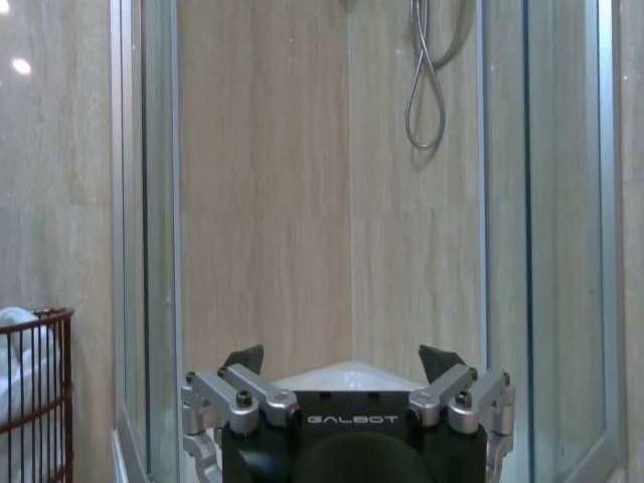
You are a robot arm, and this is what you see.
The spot at (540, 441) or the spot at (81, 108): which one is nearer the camera?
The spot at (540, 441)
Tell me how far it is between the spot at (109, 120) and the spot at (540, 441). Round it.
Around 44 inches
Which object has the greater depth, the spot at (362, 275) or the spot at (239, 193)?
The spot at (362, 275)
Find the real distance, not the image one, between the spot at (362, 275) and the spot at (81, 108). Round it.
Around 39 inches
Looking at this photo, would you say the spot at (109, 120) is nearer to the camera than the spot at (296, 178)?
Yes
What is the depth value of the spot at (480, 406)? Round it.
Around 5 inches
How far do you reckon the spot at (296, 178) is from the spot at (480, 406)? Round it.
Around 46 inches
